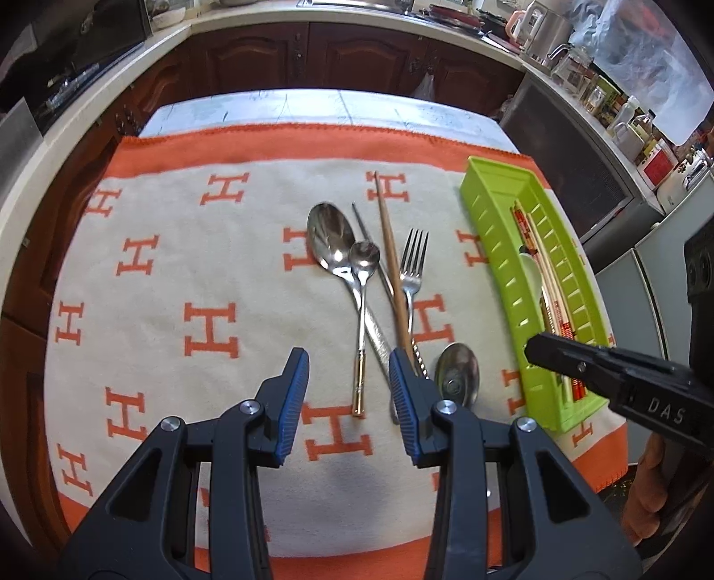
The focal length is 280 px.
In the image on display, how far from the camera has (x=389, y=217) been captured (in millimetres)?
254

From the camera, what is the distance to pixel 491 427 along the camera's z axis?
0.07 metres

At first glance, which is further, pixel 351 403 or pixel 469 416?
pixel 351 403

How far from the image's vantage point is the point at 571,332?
0.22m

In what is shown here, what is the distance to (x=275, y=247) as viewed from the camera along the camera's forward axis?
0.22 m

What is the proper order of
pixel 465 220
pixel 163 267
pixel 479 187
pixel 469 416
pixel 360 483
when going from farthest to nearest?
pixel 465 220
pixel 479 187
pixel 163 267
pixel 360 483
pixel 469 416

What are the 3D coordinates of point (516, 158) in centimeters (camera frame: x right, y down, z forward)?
(27.4, -20.1, 35.7)

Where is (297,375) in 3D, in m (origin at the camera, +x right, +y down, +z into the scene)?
(-0.020, 0.037, 0.101)

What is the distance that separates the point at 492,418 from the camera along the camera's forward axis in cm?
18.2

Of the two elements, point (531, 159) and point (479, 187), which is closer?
point (479, 187)

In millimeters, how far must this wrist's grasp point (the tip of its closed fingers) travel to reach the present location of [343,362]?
64

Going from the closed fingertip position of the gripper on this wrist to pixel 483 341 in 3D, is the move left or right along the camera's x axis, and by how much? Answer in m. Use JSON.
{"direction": "right", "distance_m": 0.114}

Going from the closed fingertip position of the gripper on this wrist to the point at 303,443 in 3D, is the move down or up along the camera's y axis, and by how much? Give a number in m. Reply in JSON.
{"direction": "down", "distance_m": 0.075}

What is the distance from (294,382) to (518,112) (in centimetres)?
102.8

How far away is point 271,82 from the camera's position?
0.63 metres

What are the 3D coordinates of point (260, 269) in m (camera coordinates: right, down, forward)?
(-0.071, -0.009, 0.212)

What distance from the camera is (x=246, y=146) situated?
275 mm

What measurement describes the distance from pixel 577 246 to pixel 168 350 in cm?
48.0

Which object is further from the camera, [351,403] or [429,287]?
[429,287]

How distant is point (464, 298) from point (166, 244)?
10.76 inches

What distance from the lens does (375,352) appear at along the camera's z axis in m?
0.20

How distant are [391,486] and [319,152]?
324 mm

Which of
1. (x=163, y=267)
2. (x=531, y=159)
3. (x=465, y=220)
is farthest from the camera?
(x=531, y=159)

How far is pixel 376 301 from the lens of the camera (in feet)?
0.70

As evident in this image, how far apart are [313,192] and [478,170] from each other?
18.8cm

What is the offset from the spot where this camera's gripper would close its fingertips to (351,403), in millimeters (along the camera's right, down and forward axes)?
(1, 50, 47)

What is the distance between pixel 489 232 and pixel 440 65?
2.428 ft
